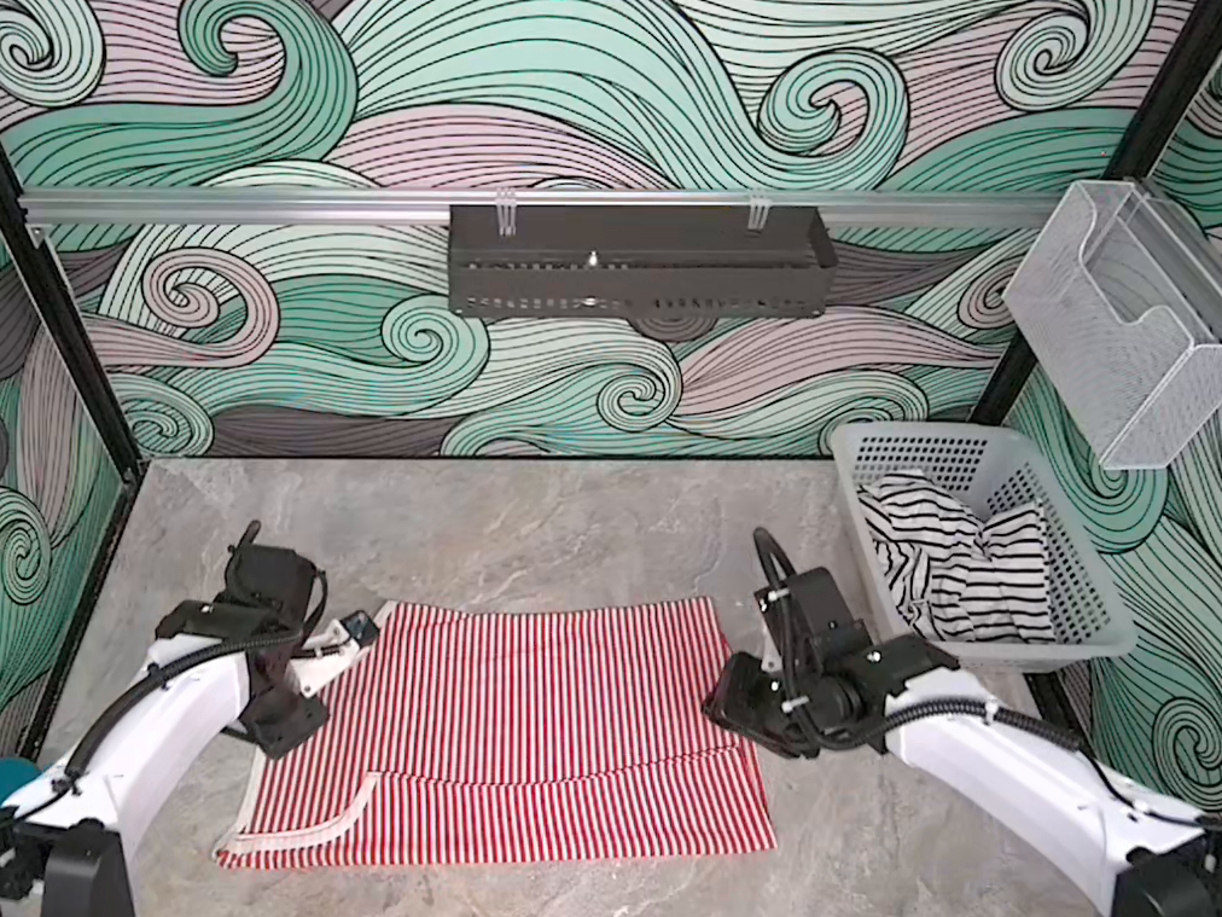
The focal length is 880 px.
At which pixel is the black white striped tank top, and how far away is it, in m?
(956, 573), 1.060 m
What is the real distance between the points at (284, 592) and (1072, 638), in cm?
87.8
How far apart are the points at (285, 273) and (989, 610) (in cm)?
93.3
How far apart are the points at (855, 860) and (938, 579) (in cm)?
37.1
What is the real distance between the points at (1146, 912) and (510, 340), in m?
0.873
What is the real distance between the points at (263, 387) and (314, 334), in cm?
10.0
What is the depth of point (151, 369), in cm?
116.1
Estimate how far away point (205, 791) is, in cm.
92.5
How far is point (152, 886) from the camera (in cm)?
86.4
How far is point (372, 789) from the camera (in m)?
0.915
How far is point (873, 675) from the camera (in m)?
0.611
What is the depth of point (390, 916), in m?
0.845
